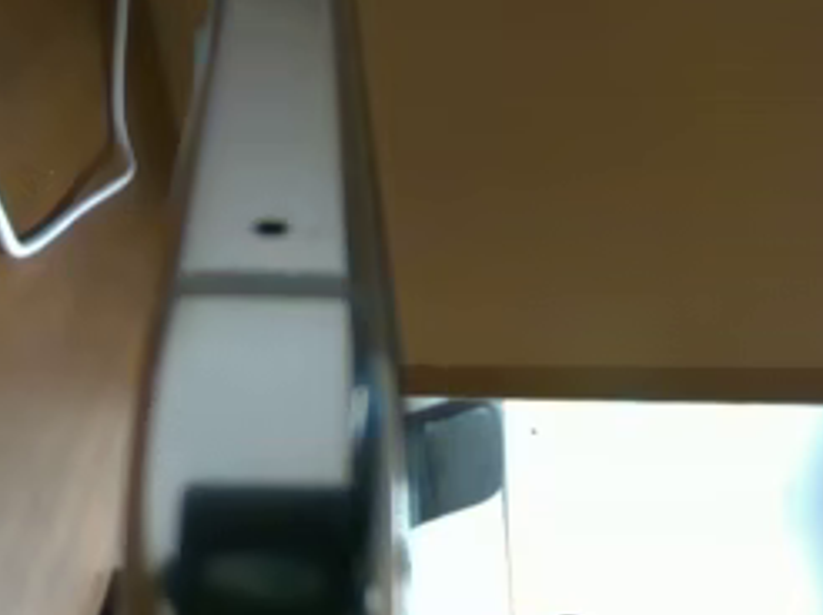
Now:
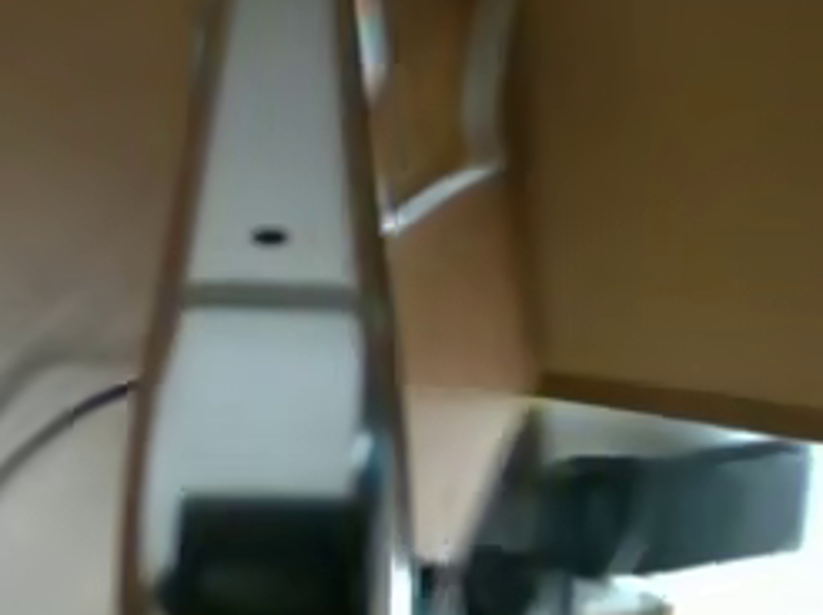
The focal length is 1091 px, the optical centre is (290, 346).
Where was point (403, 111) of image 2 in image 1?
[33, 127]
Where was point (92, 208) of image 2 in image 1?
out of view
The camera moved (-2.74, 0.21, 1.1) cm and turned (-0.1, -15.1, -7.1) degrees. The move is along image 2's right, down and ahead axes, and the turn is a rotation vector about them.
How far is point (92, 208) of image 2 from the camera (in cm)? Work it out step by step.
Match in image 1: out of view, so can't triangulate
Depth by eye ≈ 37.3 cm
